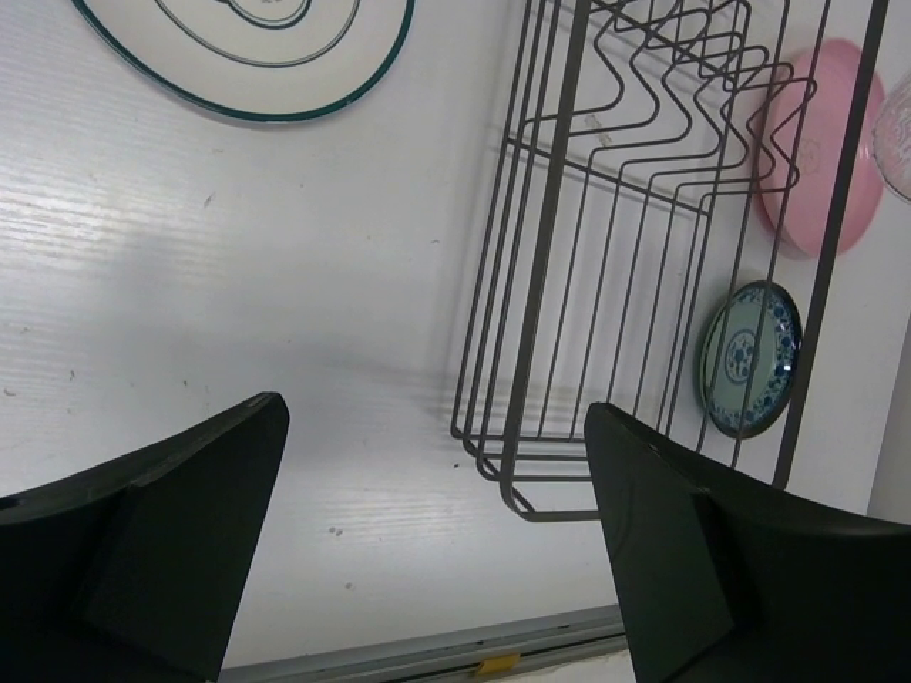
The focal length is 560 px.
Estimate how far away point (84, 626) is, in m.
0.07
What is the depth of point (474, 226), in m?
0.37
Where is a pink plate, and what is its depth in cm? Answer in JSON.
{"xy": [840, 56], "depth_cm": 52.6}
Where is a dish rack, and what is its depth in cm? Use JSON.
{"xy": [621, 234], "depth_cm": 43.6}
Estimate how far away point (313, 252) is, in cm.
32.4
